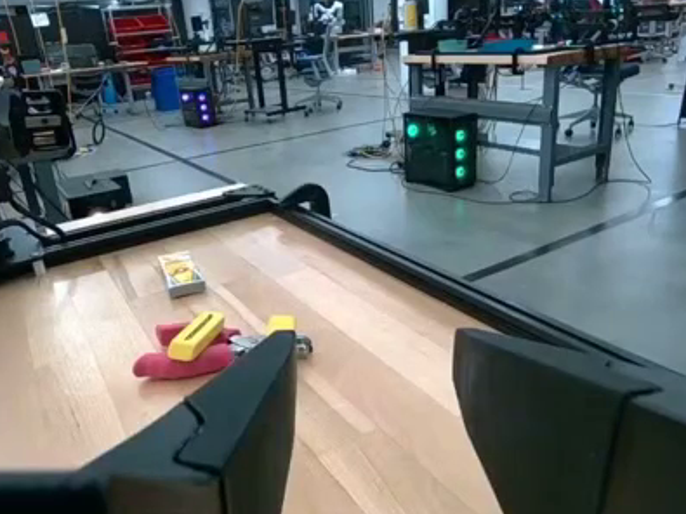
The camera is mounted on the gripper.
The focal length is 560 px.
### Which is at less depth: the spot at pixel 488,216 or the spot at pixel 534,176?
the spot at pixel 488,216

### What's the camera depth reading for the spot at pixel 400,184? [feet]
approx. 12.6 ft

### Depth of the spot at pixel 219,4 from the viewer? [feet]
approx. 16.6 ft

